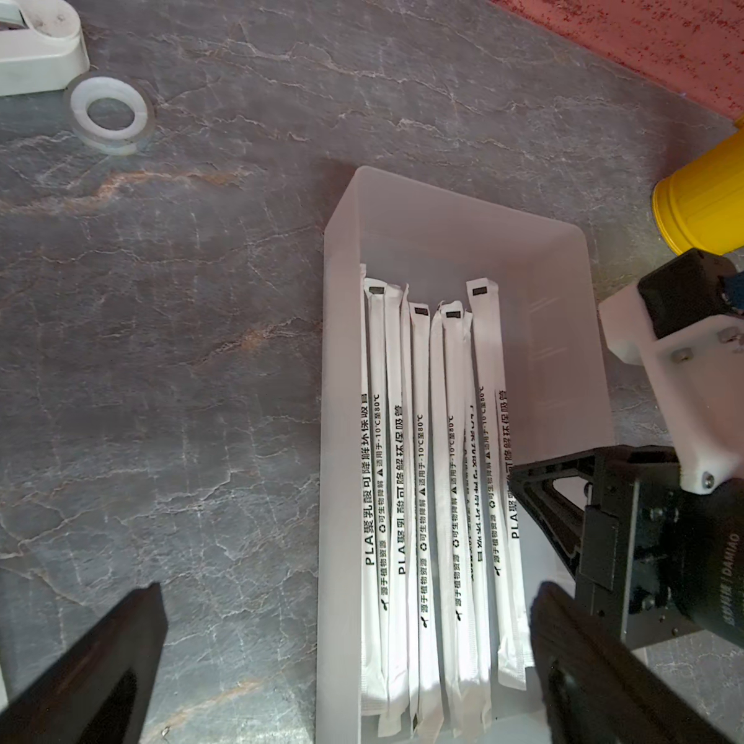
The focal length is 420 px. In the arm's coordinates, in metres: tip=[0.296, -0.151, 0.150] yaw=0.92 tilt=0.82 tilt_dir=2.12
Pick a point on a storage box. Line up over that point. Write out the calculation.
Storage box: at (433, 239)
Spot straight below the gripper: (248, 543)
Offset right in the picture ≈ 0.115 m
Offset up in the picture ≈ 0.187 m
Picture right, in the arm's axes = (cos(yaw), sin(yaw)) = (cos(0.92), sin(0.92)) = (0.606, 0.796)
Picture up, in the arm's axes = (-sin(yaw), cos(yaw)) = (-0.796, 0.606)
Move = offset right × picture right + offset up × picture up = 0.115 × (0.606, 0.796) + 0.187 × (-0.796, 0.606) = (-0.079, 0.205) m
New position = tip + move = (0.296, -0.151) + (-0.079, 0.205) = (0.217, 0.054) m
Distance to move = √((-0.079)² + 0.205²) = 0.220 m
Lined up before moving (within 0.02 m)? 0.220 ≥ 0.02, so no
